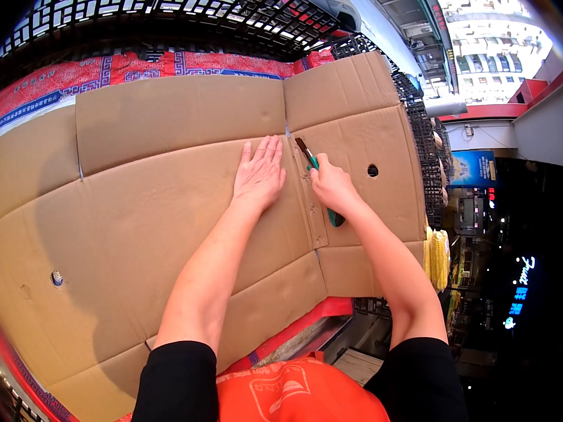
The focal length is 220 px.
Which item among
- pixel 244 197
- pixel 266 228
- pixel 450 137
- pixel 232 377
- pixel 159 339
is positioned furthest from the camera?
pixel 450 137

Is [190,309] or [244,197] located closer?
[190,309]

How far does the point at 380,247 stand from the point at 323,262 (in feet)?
0.670

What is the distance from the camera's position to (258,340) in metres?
0.361

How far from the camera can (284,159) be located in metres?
0.436

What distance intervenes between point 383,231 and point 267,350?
0.340 metres

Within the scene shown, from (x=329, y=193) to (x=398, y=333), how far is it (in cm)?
24.4

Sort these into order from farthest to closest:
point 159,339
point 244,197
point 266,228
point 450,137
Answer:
point 450,137 → point 266,228 → point 244,197 → point 159,339

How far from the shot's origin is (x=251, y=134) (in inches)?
15.18

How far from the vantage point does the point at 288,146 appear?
0.440m

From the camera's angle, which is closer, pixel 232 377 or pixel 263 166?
pixel 232 377

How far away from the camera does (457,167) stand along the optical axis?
7.005ft

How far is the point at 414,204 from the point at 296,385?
1.192ft

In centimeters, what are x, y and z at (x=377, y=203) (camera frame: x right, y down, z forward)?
(18.8, -1.6, 39.6)

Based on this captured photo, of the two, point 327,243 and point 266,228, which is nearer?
point 266,228

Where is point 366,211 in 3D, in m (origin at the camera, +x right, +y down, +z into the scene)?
(0.131, -0.001, 0.317)

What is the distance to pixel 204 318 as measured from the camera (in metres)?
0.215

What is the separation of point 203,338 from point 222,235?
0.137 meters

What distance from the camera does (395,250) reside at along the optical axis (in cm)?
28.1

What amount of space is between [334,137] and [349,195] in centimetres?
14.6

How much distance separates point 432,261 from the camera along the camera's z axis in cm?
49.8

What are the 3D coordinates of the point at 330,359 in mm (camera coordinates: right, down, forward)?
(502, 1475, 1755)

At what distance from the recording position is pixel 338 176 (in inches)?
13.60
